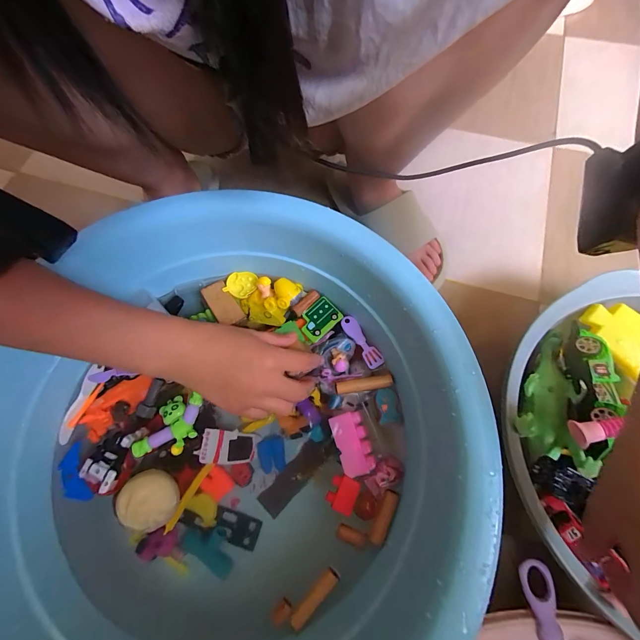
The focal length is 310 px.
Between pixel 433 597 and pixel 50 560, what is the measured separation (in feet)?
1.089

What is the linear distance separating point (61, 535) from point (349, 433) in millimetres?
295

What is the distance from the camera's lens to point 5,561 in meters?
0.261

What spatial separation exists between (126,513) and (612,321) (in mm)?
510

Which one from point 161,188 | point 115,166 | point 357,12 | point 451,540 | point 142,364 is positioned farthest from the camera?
point 161,188

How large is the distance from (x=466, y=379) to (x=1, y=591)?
41.2 centimetres

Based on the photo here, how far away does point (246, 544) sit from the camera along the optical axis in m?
0.335

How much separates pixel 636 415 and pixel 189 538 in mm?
398

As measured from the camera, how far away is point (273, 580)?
1.037 ft

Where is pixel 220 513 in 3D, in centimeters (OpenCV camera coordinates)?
(-11.0, 21.4, 34.5)

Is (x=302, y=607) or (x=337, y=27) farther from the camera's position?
(x=302, y=607)

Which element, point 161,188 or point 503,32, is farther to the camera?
point 161,188

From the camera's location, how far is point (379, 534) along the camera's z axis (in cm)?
28.5

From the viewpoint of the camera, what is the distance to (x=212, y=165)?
1.709 ft

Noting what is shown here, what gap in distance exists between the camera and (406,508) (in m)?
0.284

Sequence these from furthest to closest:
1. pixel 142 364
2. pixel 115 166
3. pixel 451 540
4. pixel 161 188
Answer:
pixel 161 188, pixel 115 166, pixel 142 364, pixel 451 540

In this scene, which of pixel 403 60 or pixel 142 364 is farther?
pixel 142 364

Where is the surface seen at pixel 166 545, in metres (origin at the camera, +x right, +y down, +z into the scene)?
(-0.156, 0.229, 0.316)

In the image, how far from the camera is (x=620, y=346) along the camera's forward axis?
31.1 cm

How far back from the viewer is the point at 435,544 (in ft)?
0.755

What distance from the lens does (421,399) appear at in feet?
0.959

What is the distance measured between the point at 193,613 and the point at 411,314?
1.156 feet

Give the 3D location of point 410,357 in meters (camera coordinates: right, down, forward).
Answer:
(0.087, 0.036, 0.300)
